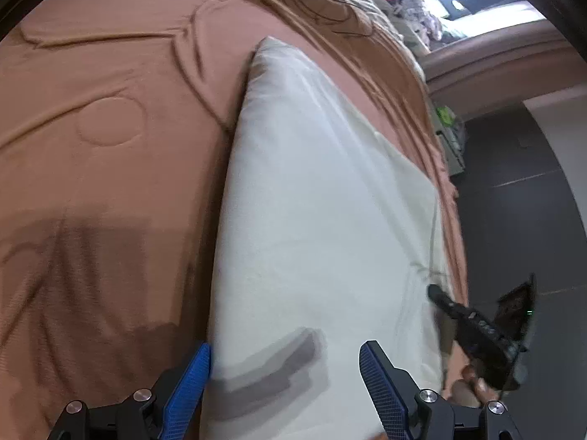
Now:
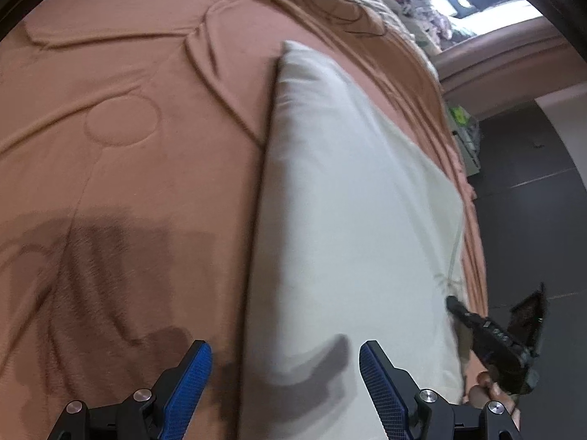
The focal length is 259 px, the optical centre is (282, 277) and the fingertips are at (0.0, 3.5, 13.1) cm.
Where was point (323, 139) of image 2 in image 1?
[292, 136]
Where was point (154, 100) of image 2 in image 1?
[141, 101]
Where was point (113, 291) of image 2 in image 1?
[101, 283]
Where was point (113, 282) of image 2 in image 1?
[101, 274]
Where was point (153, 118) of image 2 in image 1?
[140, 119]
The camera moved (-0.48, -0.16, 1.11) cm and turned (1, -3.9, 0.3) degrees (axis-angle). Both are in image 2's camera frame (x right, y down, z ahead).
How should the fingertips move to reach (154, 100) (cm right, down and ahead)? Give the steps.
Match in image 1: (141, 101)
Lens distortion: too large to triangulate
Depth ~ 13.0 cm
Right of the camera ~ -8.8 cm
Down from the camera ~ -12.2 cm
Offset = (right, down, depth) - fingertips = (-8.8, -12.2, 13.0) - (0.0, 3.5, 13.1) = (-8.8, -15.7, -0.1) cm
Between the fingers? no
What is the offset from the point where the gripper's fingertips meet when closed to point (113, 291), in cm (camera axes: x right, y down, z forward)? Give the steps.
Match in image 1: (101, 283)
Lens distortion: too large to triangulate
Depth ~ 11.1 cm
Right of the camera ~ -8.6 cm
Down from the camera ~ 0.7 cm
Offset = (right, down, depth) - fingertips = (-8.6, 0.7, 11.1) - (0.0, 3.5, 13.1) = (-8.6, -2.8, -2.0) cm
Between the fingers? no
